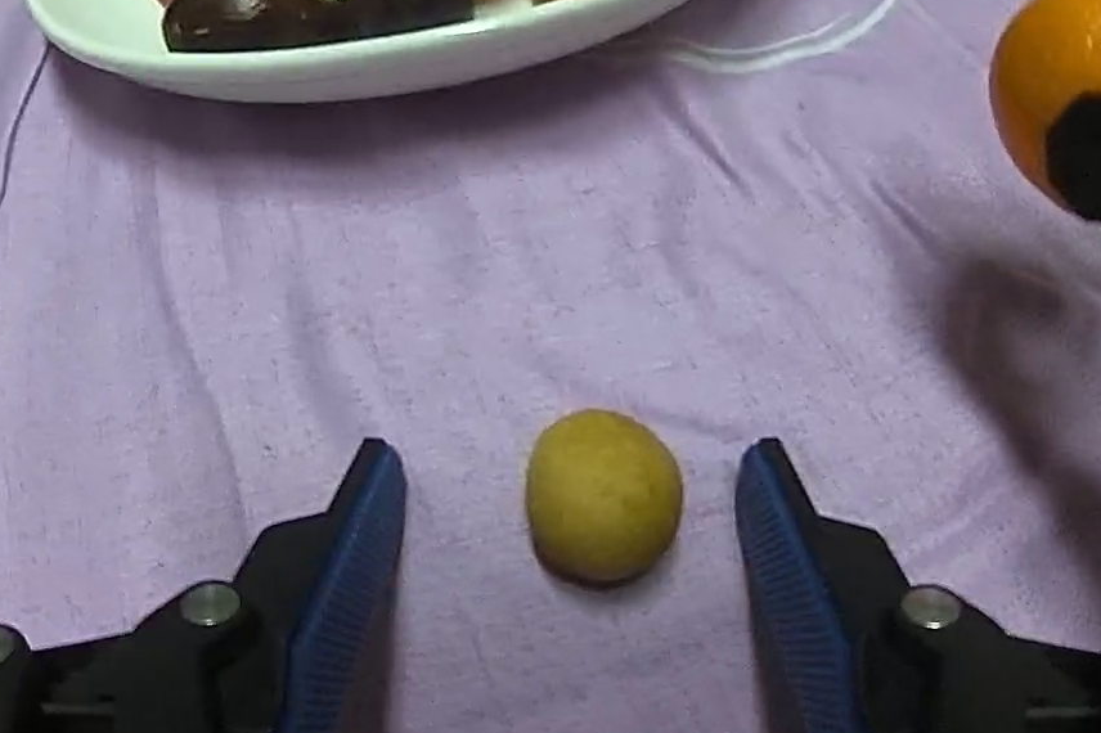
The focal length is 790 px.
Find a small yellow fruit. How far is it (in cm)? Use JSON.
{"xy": [600, 482], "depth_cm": 11.0}
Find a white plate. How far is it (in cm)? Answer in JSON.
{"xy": [91, 1], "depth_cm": 19.5}
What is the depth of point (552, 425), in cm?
12.1
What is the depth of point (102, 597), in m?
0.112
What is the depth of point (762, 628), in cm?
11.1
